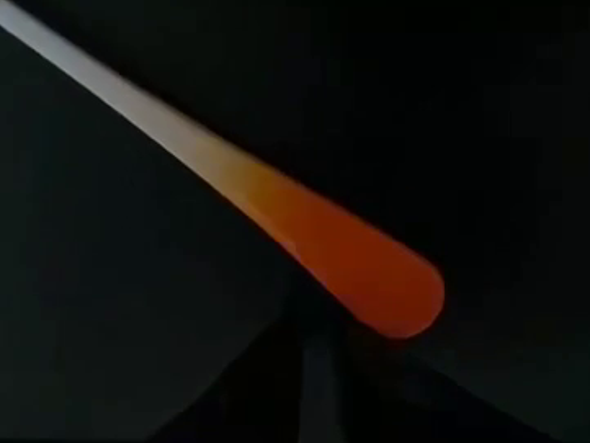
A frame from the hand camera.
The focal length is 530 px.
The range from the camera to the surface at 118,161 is 11 cm.
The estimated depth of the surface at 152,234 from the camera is 12 cm.
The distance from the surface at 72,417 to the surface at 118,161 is 7 cm.
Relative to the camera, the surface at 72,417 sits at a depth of 13 cm.
